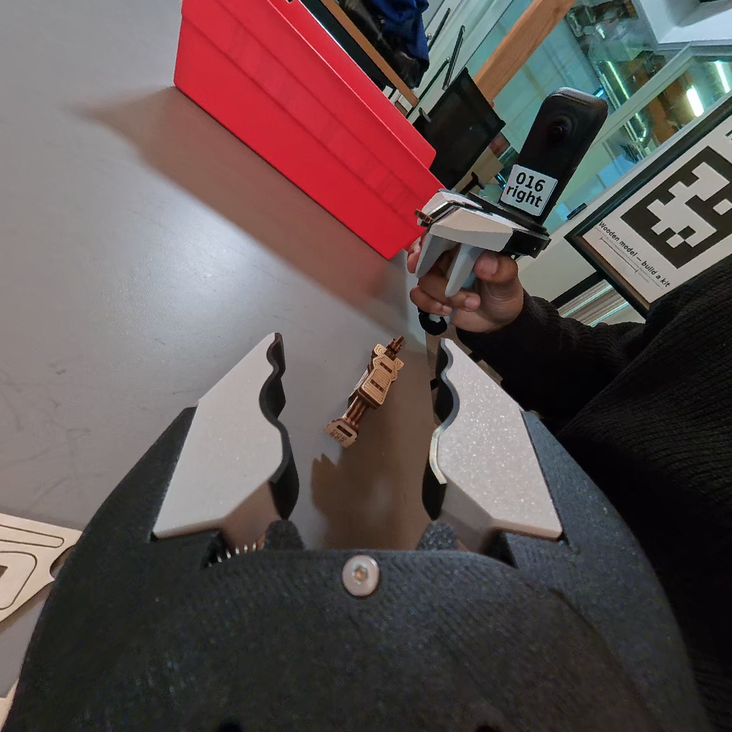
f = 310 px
The range from the camera to the point at <441, 26> is 2.176 m.
The point at <248, 254> lies at a distance from the small wooden assembly at <370, 390> of about 0.143 m.
From the point at <415, 114> to the red box at <297, 110> it is 2.805 m.
